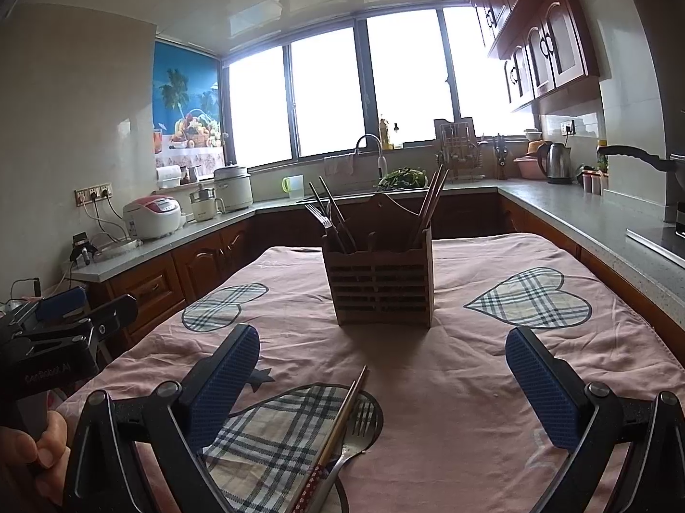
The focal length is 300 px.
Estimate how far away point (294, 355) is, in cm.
36.3
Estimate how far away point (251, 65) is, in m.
2.21
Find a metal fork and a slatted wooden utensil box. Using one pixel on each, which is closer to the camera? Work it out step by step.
Metal fork: pixel (359, 434), depth ≈ 23.0 cm
Slatted wooden utensil box: pixel (375, 287), depth ≈ 40.8 cm
Depths: 23.0 < 40.8
Closer to the camera: metal fork
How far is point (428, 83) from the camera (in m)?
2.06
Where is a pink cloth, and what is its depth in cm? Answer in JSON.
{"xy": [463, 458], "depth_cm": 18.9}
